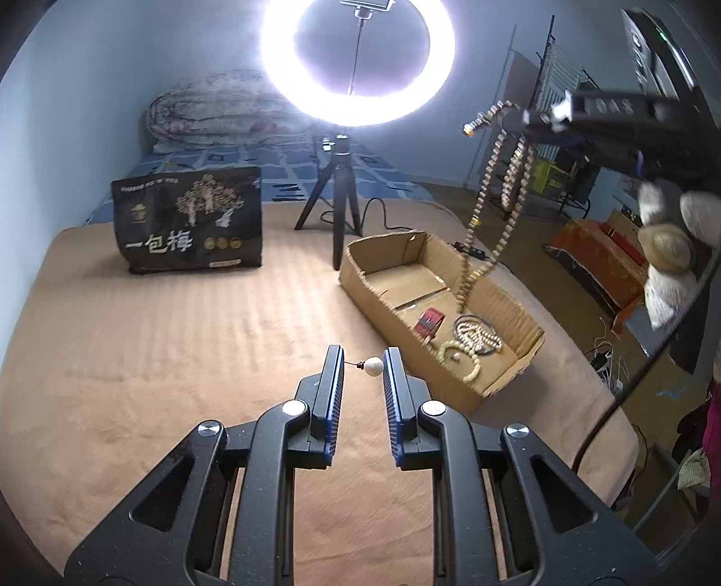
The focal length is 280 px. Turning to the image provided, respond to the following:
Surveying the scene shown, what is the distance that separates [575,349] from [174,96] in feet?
4.497

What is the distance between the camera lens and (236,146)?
0.913m

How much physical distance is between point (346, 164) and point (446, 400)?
13.57 inches

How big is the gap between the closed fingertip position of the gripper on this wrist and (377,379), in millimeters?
176

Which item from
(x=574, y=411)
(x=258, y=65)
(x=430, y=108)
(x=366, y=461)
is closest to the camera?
(x=366, y=461)

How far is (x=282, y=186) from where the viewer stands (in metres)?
0.665

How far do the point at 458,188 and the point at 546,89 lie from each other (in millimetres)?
1115

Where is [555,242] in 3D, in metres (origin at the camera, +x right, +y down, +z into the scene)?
(1.221, -0.266, 1.425)

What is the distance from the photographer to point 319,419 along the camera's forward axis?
6.9cm

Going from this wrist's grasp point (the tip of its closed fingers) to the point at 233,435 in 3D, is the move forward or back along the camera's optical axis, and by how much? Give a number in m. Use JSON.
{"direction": "back", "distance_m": 0.069}

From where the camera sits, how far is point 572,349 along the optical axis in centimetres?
39.1

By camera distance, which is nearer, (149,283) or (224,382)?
(224,382)

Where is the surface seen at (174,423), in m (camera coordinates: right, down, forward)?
(-0.180, 0.134, 0.198)

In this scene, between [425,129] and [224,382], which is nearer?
[224,382]

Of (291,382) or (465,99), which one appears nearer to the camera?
(291,382)

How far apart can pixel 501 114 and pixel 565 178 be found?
2439 millimetres

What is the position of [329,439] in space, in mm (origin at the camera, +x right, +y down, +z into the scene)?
(-8, 41, 65)

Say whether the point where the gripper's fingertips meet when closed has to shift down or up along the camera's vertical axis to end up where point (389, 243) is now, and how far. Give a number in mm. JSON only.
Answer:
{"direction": "up", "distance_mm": 97}

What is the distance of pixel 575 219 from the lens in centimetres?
130.5

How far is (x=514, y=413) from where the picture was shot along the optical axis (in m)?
0.279

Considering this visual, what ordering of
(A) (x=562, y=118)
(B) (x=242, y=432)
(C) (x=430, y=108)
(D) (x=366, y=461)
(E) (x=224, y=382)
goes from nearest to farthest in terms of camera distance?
(B) (x=242, y=432)
(A) (x=562, y=118)
(D) (x=366, y=461)
(E) (x=224, y=382)
(C) (x=430, y=108)

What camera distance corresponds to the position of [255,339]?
0.299 metres

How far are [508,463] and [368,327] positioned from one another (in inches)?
11.57

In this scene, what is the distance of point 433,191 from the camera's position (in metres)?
1.844

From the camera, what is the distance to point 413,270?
451mm

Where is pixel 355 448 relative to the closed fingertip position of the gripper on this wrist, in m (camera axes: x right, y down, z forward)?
(-0.006, 0.118, 0.097)

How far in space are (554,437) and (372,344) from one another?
0.908 feet
